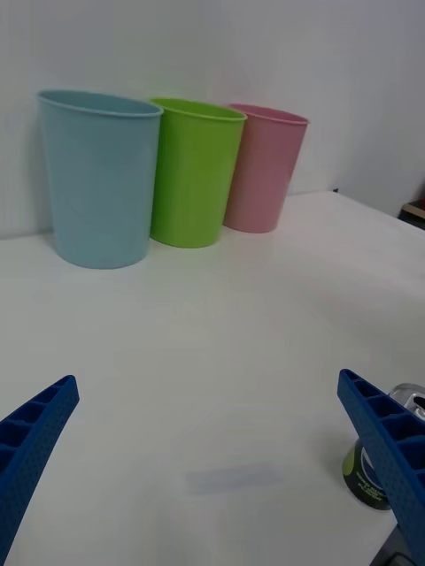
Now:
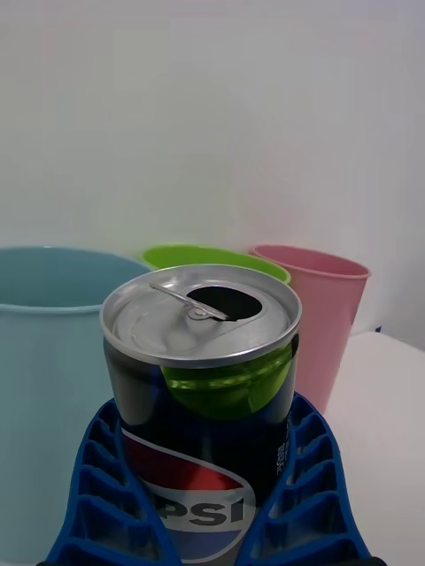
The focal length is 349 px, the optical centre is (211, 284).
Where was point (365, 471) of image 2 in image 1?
[292, 254]
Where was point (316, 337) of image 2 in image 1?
[268, 168]
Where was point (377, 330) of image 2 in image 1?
[334, 190]
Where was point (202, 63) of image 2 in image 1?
out of view
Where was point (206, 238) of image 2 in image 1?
[193, 94]
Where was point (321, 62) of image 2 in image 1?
out of view
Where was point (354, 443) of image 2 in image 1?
[290, 243]
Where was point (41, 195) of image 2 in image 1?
[80, 52]
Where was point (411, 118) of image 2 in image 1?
out of view
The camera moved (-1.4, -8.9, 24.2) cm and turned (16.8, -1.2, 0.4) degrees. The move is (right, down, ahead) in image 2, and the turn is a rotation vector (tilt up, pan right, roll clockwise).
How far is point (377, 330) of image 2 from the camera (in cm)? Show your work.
Match in image 1: (334, 190)
Lens distortion: small
Corrected for the turn = (334, 190) rotated by (-16.8, 1.2, -0.4) degrees = (338, 293)
Disparity in x = 338 - 377 = -39 px
Pixels from centre = 338 - 211 = 127 px
Depth = (focal length * move right - pixels from centre * move ahead) / disparity = (349 * (-1.4) - 127 * 24.2) / (-39) = (-488.6 - 3073.4) / (-39) = -3562 / (-39) = 91.3 cm
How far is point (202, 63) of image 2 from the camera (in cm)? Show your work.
Match in image 1: out of view, so can't triangulate
Depth by eye ≈ 39.3 cm
